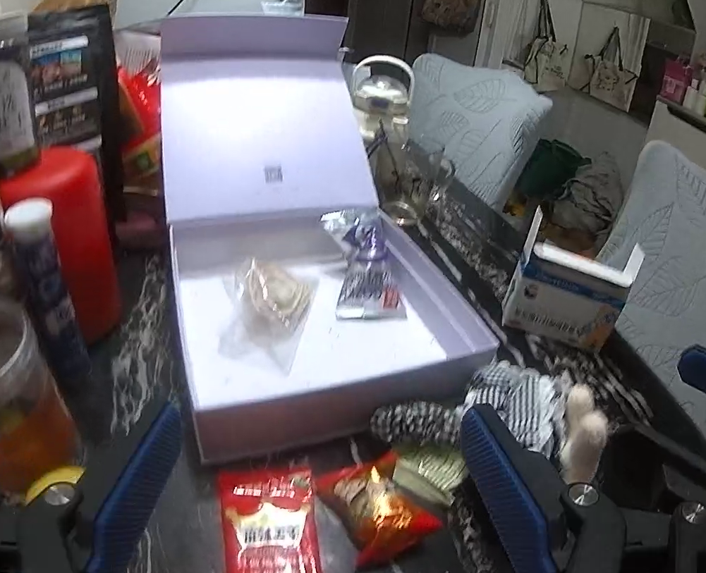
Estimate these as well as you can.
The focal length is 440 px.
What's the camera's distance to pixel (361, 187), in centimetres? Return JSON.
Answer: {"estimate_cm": 46.3}
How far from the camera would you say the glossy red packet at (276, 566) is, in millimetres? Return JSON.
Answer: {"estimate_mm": 203}
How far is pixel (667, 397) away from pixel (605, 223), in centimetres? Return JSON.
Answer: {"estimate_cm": 177.9}
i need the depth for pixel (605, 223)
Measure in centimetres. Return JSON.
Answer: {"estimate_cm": 184.4}
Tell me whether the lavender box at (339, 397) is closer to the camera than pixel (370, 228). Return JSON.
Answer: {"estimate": true}
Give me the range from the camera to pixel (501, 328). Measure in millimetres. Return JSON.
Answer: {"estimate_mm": 422}
